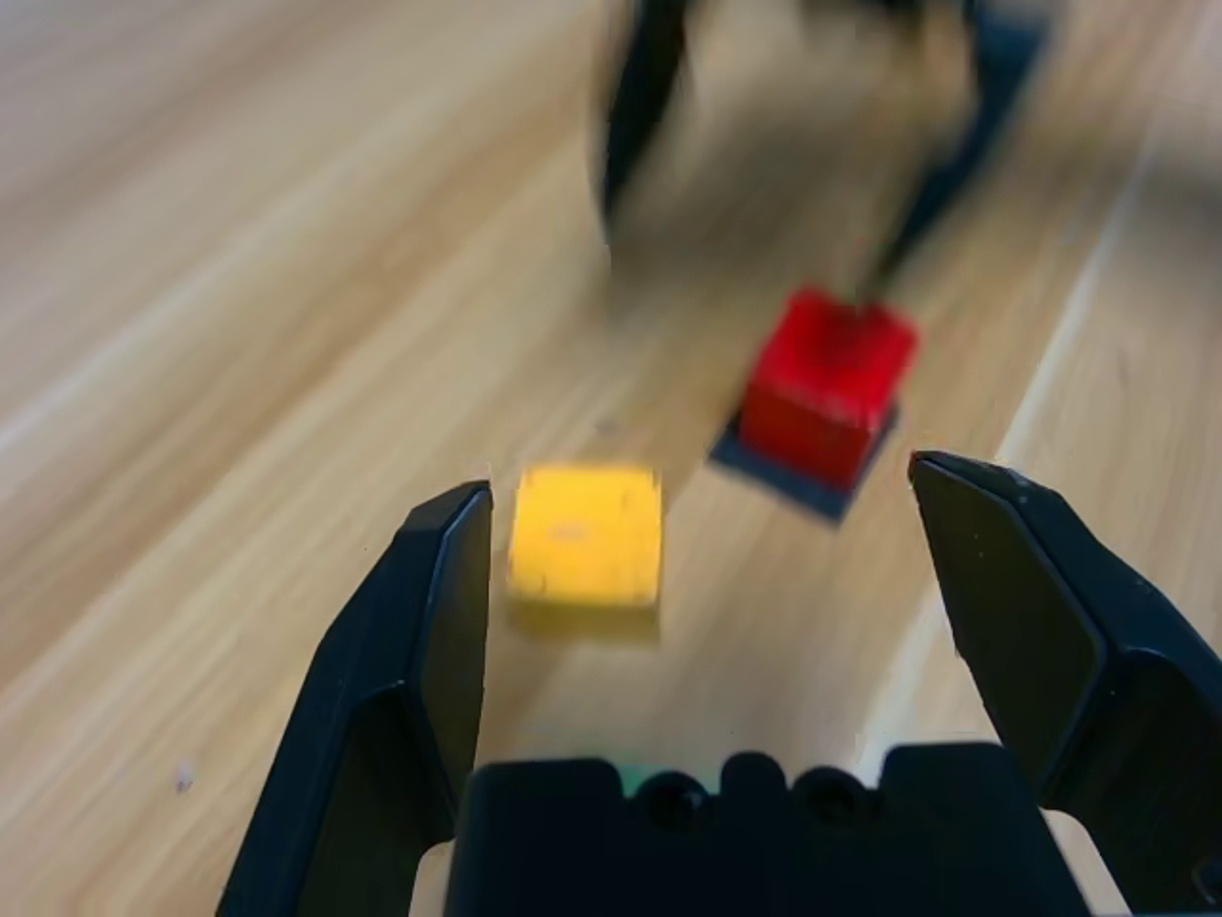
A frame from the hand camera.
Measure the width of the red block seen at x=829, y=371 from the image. 1.6 in
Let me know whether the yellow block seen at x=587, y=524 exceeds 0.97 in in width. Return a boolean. True
